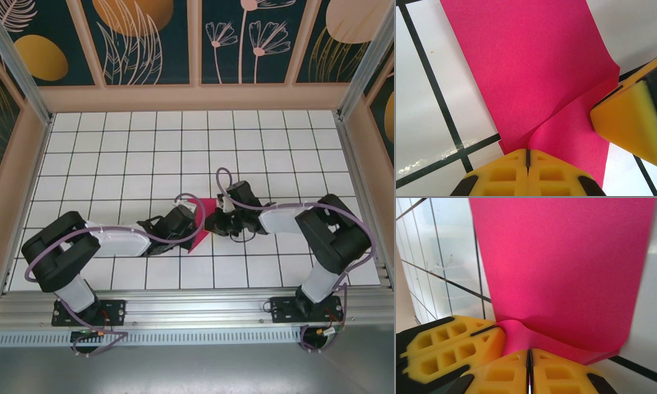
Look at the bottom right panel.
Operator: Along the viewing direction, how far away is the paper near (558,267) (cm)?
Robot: 7.7cm.
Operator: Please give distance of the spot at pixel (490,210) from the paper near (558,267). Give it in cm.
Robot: 6.3cm.
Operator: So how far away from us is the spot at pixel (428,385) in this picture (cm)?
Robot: 9.0cm.
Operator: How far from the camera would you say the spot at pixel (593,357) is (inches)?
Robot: 2.9in.
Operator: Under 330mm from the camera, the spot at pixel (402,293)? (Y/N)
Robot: N.
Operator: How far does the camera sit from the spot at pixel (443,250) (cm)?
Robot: 19.5cm.
